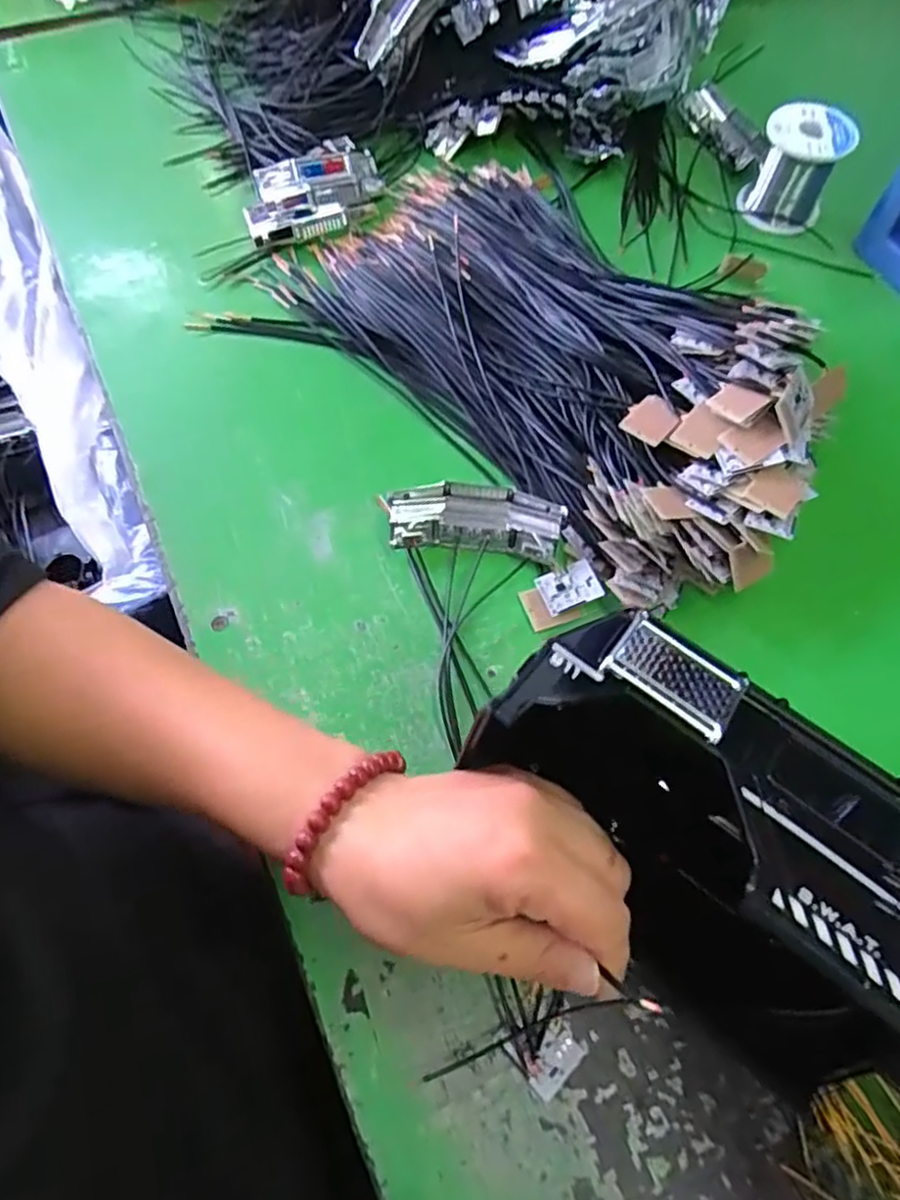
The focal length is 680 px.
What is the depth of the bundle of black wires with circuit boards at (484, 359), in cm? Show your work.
Endpoints: (274, 255), (768, 572)
Real size ~ 37.6 cm
Size in the image = sqrt((768 - 274)**2 + (572 - 255)**2) = 587 px
Distance from the camera = focal length * real size / size in the image = 680 * 37.6 / 587 = 43.6 cm
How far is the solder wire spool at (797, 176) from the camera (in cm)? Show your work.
Endpoints: (824, 103), (772, 233)
Real size ~ 10.5 cm
Size in the image = sqrt((824 - 772)**2 + (233 - 103)**2) = 140 px
Distance from the camera = focal length * real size / size in the image = 680 * 10.5 / 140 = 51.0 cm
